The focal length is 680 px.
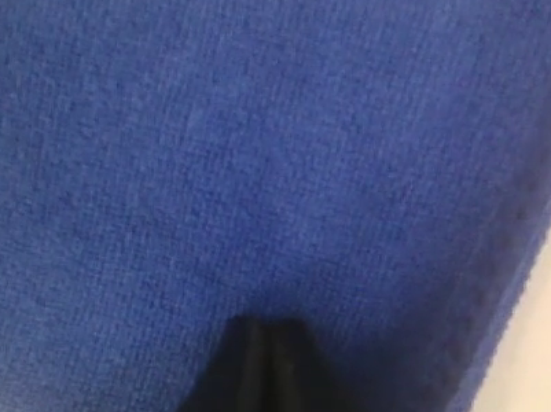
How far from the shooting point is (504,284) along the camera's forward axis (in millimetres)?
106

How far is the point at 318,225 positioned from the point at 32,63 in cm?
5.3

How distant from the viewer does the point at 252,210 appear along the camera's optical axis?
0.358 ft

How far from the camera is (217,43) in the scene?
106 millimetres

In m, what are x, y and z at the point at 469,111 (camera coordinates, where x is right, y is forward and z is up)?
(0.030, 0.105, 0.015)

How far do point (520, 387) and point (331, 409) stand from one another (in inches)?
1.76

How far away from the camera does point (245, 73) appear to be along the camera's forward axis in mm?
106

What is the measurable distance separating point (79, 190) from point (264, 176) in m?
0.031

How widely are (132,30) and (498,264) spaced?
0.224ft

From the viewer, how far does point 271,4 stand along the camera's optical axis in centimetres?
10.4

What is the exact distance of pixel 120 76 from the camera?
10.8 cm

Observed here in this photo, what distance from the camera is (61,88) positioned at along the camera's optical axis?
0.109m

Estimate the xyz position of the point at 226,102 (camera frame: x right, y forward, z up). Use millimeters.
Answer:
(-8, 107, 16)

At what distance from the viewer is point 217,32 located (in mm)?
106

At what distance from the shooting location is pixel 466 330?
10.9 centimetres

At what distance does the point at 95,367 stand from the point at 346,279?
0.045 metres

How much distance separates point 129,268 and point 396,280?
0.044 metres

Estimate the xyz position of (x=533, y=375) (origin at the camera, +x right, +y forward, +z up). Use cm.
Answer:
(4.3, 11.5, -2.8)
